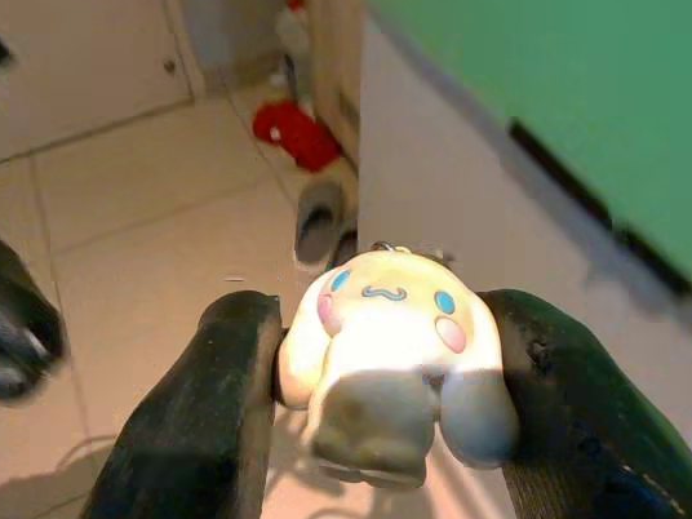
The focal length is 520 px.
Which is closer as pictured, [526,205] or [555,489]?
[555,489]

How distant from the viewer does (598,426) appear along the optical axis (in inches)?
2.40

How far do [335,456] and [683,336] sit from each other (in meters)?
0.327

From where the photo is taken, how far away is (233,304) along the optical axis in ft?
0.283

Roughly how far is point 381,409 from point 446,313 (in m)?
0.019

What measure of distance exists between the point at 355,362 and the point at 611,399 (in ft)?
0.107

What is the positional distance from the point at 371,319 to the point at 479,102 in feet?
1.191

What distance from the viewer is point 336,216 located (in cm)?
105.2

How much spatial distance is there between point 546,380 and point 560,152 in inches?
12.20

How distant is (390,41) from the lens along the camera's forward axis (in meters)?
0.512

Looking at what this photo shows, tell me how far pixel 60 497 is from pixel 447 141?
82.7cm

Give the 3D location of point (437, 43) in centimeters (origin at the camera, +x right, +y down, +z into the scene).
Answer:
(7.4, -17.8, 42.5)

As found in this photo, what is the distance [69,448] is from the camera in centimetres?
87.2

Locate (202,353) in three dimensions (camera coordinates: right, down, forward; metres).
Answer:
(-0.020, 0.013, 0.073)

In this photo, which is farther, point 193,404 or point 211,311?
point 211,311

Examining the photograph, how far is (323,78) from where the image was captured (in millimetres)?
1113

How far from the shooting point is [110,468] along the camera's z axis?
59 millimetres

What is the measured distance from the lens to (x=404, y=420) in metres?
0.070

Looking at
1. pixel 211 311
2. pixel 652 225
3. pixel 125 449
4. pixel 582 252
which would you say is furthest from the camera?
pixel 582 252

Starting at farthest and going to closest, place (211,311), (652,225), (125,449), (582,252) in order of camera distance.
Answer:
1. (582,252)
2. (652,225)
3. (211,311)
4. (125,449)

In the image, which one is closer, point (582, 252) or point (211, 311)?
point (211, 311)

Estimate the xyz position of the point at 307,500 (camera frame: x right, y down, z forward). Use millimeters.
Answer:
(-62, 385, 824)

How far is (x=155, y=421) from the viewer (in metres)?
0.062
